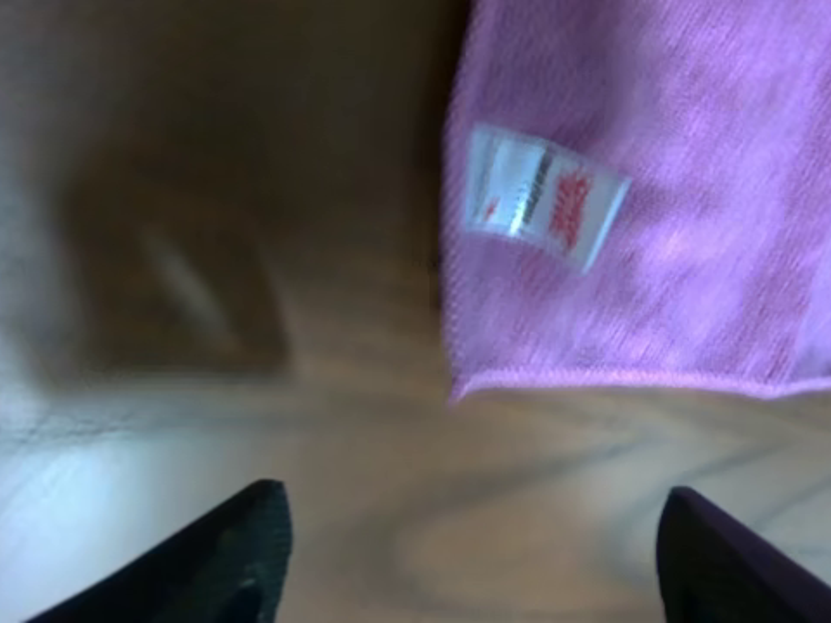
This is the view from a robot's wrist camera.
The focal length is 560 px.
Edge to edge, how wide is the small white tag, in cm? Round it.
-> 2cm
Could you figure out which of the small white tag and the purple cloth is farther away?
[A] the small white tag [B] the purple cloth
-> [B] the purple cloth
